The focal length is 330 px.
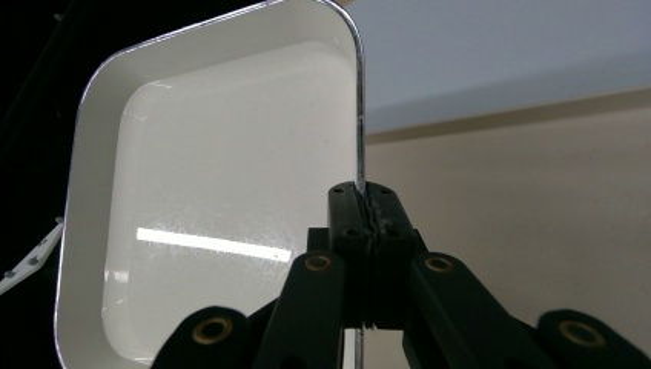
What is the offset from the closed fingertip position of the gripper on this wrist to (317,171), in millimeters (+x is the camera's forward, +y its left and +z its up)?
(57, 13, 13)

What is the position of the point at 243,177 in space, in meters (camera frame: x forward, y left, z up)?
(0.187, 0.046, 0.004)

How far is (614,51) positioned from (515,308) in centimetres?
16.1

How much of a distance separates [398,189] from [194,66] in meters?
0.176

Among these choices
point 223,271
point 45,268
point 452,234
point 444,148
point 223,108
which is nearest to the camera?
point 223,271

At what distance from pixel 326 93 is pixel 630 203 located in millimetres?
160

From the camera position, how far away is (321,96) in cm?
17.7

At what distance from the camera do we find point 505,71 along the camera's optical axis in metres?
0.244

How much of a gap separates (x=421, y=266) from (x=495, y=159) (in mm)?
182

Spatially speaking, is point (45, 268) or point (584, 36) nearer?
point (584, 36)

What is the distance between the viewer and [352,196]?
3.98 inches

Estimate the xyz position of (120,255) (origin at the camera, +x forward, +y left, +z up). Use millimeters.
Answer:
(214, 132, -46)

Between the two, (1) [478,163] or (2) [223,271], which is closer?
(2) [223,271]

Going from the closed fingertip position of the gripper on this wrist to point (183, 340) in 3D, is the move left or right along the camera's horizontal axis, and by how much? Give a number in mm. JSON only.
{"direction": "left", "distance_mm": 31}

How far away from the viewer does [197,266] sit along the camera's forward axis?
0.621ft

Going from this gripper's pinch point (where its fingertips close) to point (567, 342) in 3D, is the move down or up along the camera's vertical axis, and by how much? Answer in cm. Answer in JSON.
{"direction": "down", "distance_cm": 1.8}

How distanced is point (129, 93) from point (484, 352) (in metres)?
0.259

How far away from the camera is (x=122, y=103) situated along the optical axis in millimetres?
232

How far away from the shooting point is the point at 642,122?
6.69 inches

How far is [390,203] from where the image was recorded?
0.094 metres

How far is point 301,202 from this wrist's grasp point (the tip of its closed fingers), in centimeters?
6.2

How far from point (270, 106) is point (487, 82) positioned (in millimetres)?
170

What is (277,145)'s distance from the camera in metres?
0.182

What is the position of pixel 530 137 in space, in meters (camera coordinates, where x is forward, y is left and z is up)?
(0.209, -0.129, 0.029)

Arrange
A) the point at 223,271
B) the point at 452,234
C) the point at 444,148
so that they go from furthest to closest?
the point at 444,148
the point at 452,234
the point at 223,271

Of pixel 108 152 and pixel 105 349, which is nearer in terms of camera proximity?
pixel 105 349

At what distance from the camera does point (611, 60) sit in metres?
0.194
